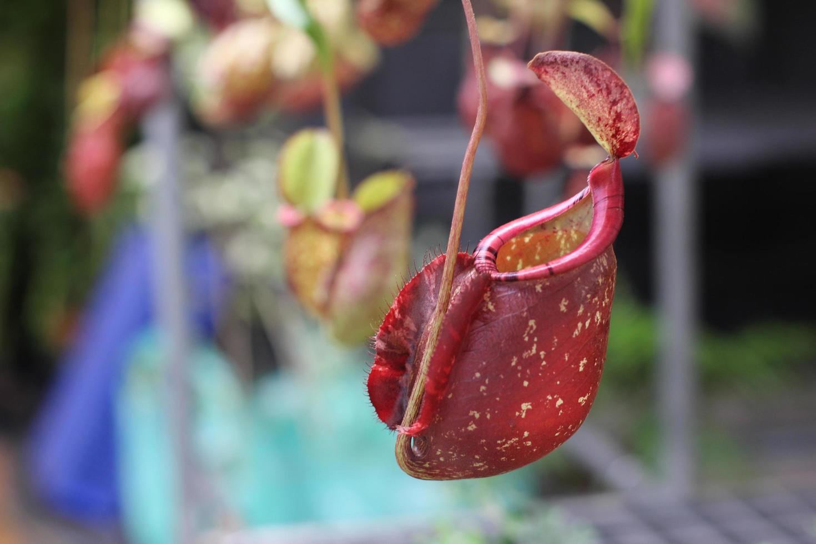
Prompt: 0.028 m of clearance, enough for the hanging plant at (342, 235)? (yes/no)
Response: No.

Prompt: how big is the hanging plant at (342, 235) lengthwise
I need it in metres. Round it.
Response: ~0.09 m.

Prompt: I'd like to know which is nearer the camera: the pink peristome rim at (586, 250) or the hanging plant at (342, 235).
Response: The pink peristome rim.

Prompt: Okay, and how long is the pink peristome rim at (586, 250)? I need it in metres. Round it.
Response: ~0.05 m.

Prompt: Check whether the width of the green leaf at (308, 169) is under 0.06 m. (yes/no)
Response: Yes.

